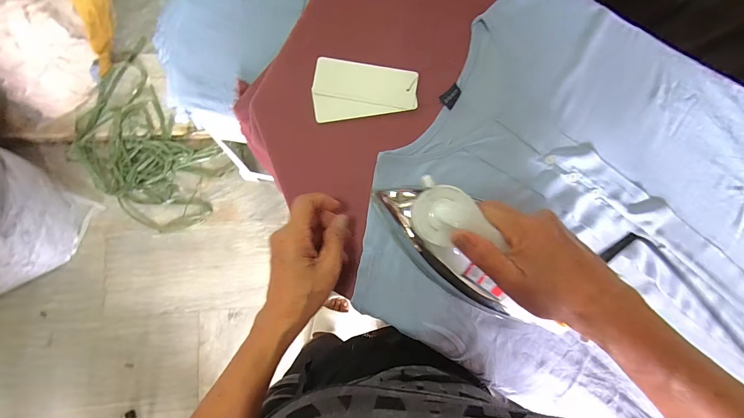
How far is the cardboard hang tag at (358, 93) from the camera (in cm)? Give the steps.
Opposite edges: (311, 89), (417, 92)
True size ≈ 12.6 cm
Size in the image = √((417 − 311)² + (92 − 89)²) = 106 px
Focal length ≈ 330 px
Depth = focal length × true size ÷ size in the image = 330 × 12.6 ÷ 106 = 39.2 cm
